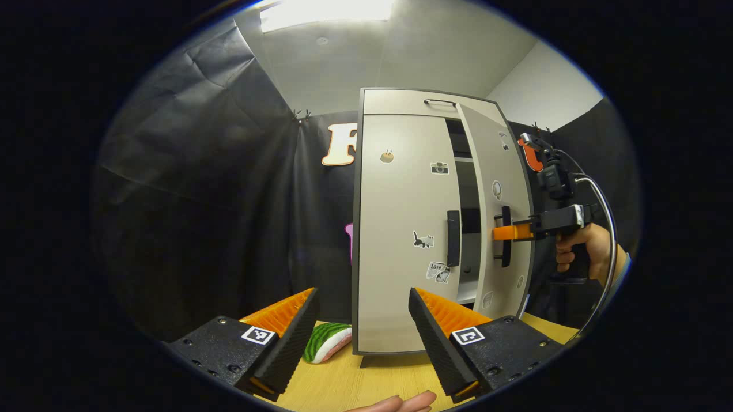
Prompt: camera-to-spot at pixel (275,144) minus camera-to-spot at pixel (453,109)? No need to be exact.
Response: Around 247 mm deeper.

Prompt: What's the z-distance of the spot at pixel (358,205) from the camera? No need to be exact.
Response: Roughly 429 mm.

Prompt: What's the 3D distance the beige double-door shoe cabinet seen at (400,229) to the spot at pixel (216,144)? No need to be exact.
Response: Just about 560 mm.

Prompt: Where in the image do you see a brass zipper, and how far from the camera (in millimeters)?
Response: There isn't a brass zipper in this view.

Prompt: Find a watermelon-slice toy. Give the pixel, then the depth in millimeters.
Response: (326,340), 462 mm

